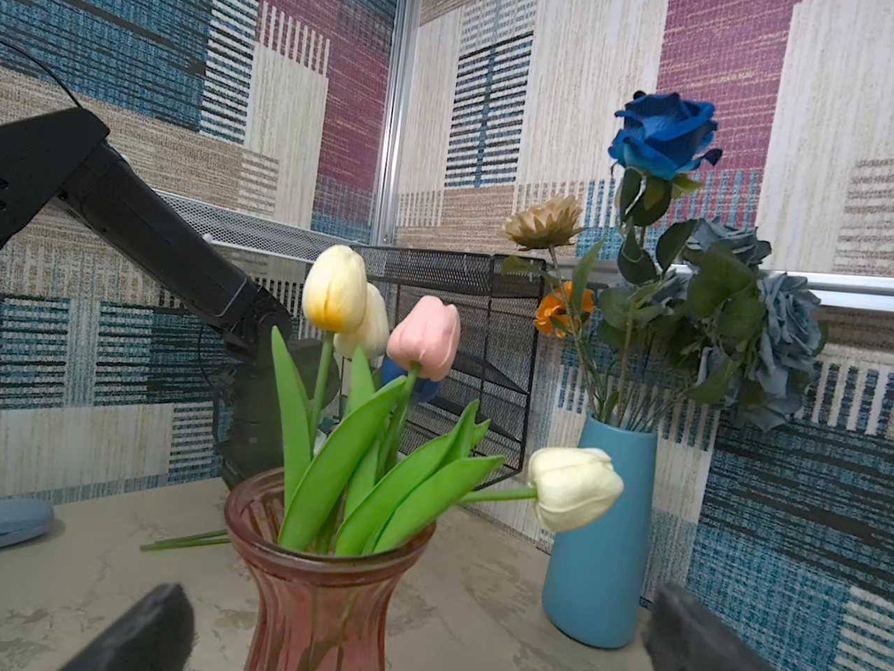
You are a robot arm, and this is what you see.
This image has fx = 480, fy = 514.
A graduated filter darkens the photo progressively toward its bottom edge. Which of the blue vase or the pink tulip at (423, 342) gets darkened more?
the blue vase

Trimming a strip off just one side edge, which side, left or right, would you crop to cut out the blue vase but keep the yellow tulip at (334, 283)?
right

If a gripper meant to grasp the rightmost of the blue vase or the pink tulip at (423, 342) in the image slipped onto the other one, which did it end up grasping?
the pink tulip

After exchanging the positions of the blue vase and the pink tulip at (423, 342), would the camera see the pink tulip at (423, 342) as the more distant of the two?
yes

